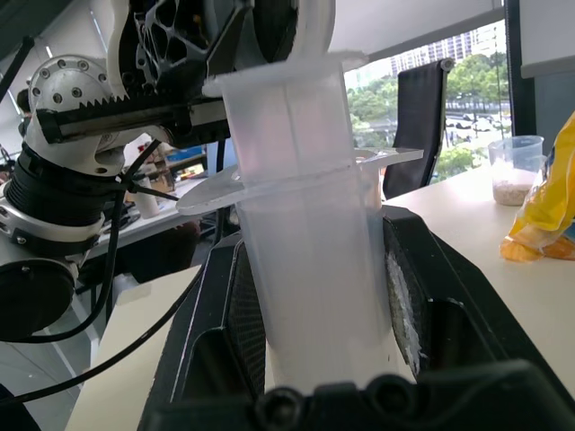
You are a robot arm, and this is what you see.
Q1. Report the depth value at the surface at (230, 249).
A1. I'd say 8.0 cm.

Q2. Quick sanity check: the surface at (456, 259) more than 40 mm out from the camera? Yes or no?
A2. yes

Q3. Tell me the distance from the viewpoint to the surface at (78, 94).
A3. About 20.0 cm from the camera.

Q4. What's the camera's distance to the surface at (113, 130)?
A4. Approximately 11.1 cm.

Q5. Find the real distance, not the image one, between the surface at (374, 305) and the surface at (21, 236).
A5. approx 23.0 cm

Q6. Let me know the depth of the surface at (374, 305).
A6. The surface at (374, 305) sits about 8.1 cm away.

